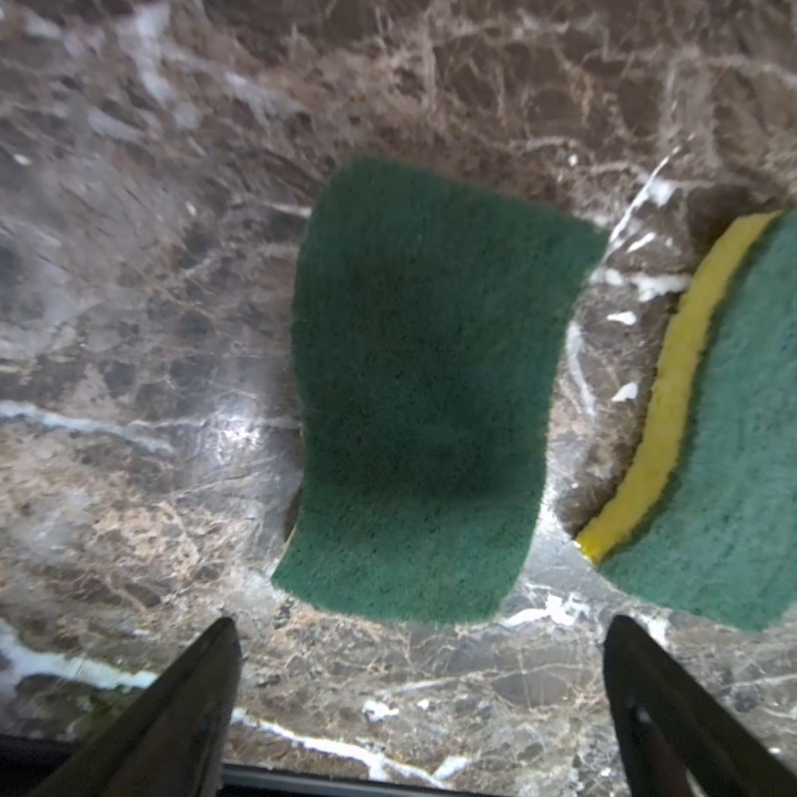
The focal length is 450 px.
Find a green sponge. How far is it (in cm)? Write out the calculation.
Pixel: (441, 272)
Endpoints: (294, 369), (545, 432)
Size in the image = √((545 - 294)² + (432 - 369)²) = 259 px
Real size ≈ 6.6 cm
Distance = focal length × real size / size in the image = 450 × 6.6 / 259 = 11.5 cm
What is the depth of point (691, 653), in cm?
17.7
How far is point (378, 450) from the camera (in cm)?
11.5
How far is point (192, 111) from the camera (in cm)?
11.2
